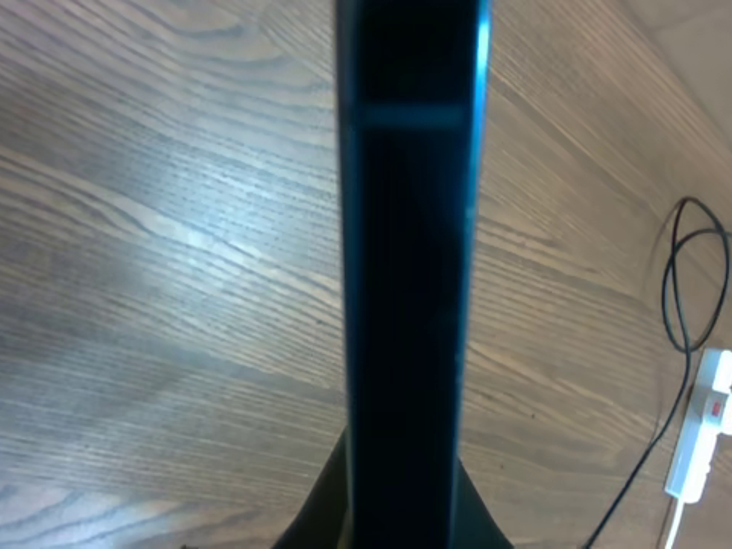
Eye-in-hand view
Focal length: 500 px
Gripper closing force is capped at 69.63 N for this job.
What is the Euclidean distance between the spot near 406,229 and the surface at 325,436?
0.334 m
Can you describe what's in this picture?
A long dark object runs down the middle of the view over a brown wood-grain surface, with a looped black cable and a white power strip on the right.
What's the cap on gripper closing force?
69.63 N
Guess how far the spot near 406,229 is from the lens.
0.049 m
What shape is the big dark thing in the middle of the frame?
A long, narrow upright bar
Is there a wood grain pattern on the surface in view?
Yes, there is.
